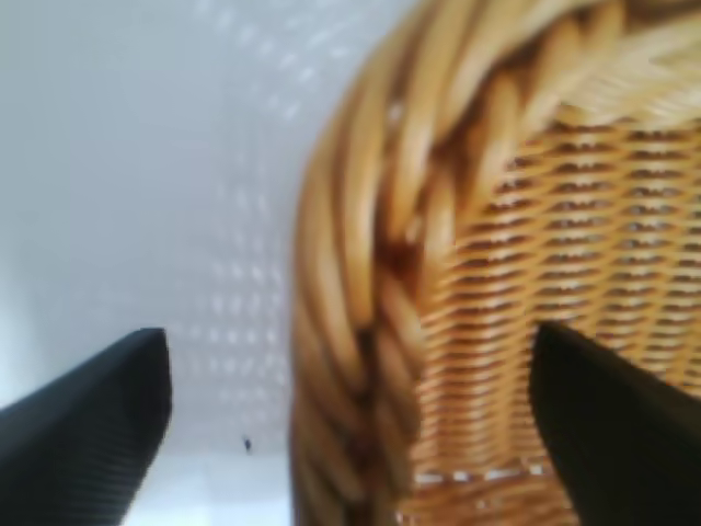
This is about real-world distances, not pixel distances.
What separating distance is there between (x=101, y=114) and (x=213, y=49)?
0.028 m

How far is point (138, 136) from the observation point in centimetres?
12.8

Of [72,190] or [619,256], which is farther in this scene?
[619,256]

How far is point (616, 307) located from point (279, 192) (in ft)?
0.350

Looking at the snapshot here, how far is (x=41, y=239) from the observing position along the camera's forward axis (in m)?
0.133

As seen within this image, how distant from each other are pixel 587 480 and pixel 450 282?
0.062 meters

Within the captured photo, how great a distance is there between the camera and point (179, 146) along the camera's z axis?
0.430 ft

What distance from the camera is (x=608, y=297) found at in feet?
0.548

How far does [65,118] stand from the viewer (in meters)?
0.122

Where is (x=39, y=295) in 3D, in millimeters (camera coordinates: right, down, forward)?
(-78, 11, 139)

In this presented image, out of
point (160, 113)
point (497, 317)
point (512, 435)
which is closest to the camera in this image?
point (160, 113)

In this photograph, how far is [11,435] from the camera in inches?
2.97

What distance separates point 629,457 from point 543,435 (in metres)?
0.033

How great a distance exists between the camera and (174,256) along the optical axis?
14.3 cm

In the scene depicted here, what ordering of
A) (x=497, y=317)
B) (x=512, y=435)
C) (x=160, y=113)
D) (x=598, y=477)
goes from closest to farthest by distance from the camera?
1. (x=598, y=477)
2. (x=160, y=113)
3. (x=497, y=317)
4. (x=512, y=435)

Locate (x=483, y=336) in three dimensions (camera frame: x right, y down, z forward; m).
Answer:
(0.036, 0.025, 0.161)

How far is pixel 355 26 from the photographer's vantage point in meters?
0.130

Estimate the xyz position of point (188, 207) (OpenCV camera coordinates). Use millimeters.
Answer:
(-41, -10, 138)

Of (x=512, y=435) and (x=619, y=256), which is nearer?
(x=619, y=256)

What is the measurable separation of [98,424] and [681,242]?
6.22 inches

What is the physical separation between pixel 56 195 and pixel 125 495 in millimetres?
68

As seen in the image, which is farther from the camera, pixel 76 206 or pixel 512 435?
pixel 512 435

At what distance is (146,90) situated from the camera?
0.406 feet
